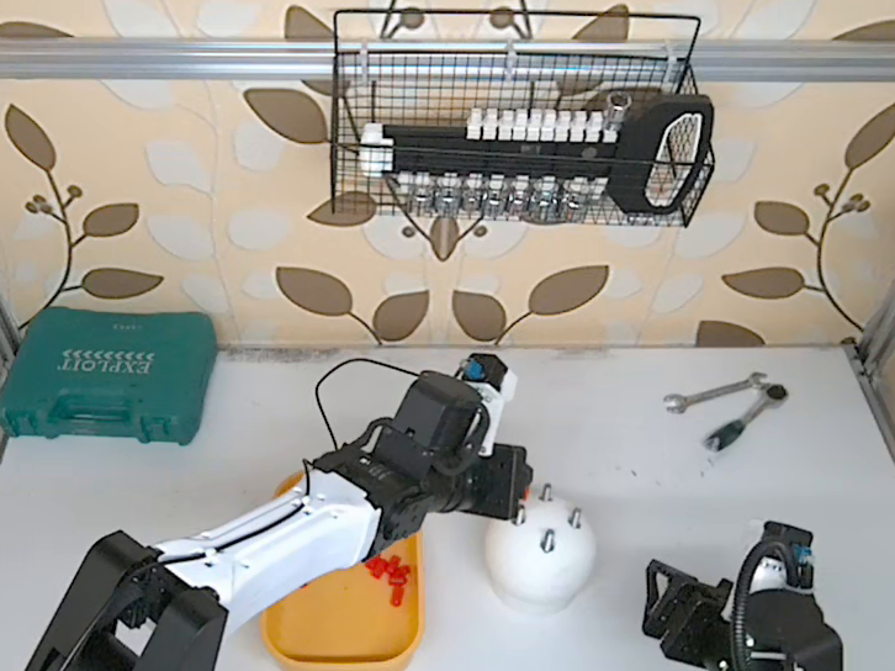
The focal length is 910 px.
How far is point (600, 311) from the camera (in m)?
1.224
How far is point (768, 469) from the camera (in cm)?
111.6
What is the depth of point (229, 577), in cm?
54.1
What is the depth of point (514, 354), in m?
1.238
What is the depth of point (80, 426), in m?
1.109
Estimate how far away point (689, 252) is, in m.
1.145
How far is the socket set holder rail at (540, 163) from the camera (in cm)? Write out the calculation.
Opposite edges: (536, 109), (544, 217)
Actual size ≈ 10.8 cm
Size in pixels = √((544 − 536)² + (217 − 109)²) = 108 px
Distance from the camera = focal length × actual size / size in pixels = 910 × 10.8 / 108 = 91.0 cm
